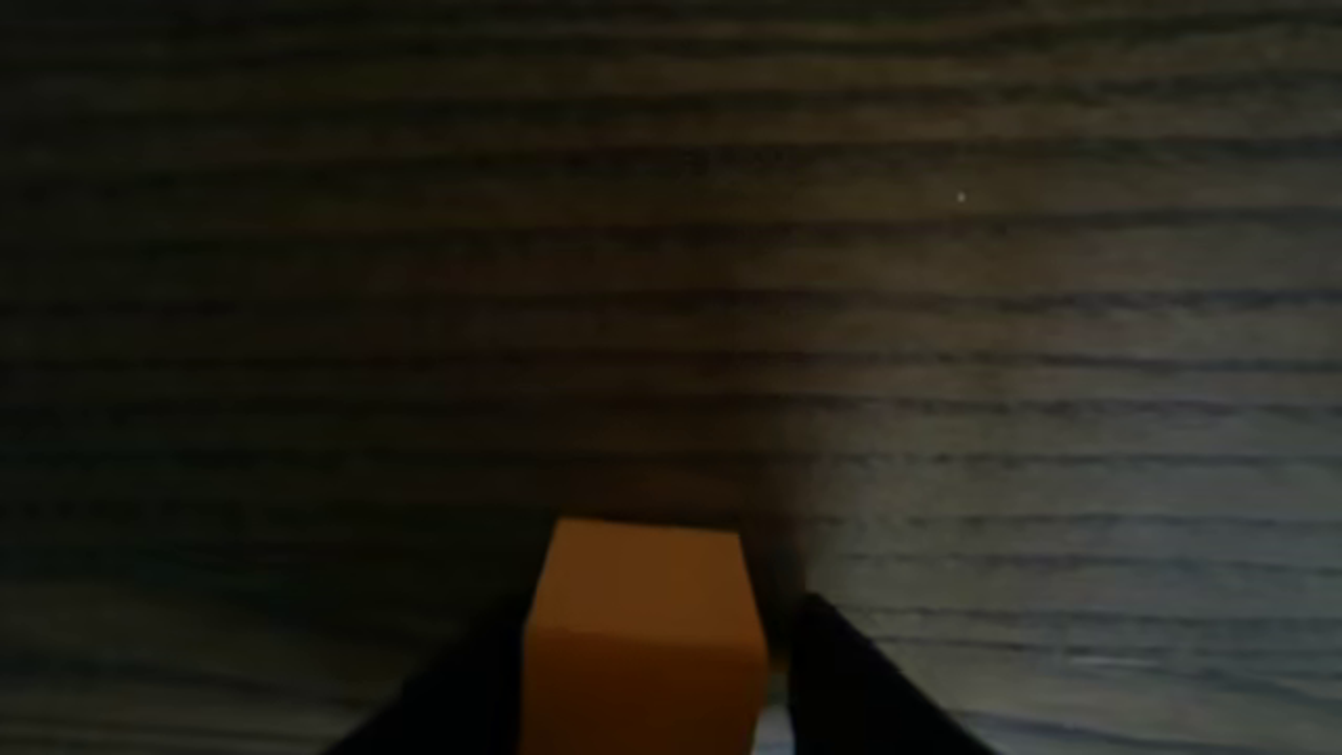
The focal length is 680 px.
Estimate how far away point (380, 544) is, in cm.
9.6
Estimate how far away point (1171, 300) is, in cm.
9.0
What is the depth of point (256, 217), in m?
0.09
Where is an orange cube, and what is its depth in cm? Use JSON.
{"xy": [644, 653], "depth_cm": 7.3}
